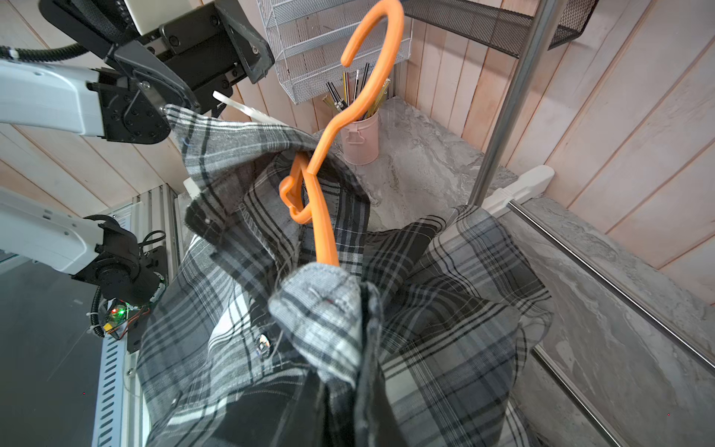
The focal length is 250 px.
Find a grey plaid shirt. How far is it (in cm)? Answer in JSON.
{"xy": [408, 362], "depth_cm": 21.6}
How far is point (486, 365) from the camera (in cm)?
20.7
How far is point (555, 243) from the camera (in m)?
0.43
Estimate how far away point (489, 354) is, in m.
0.21
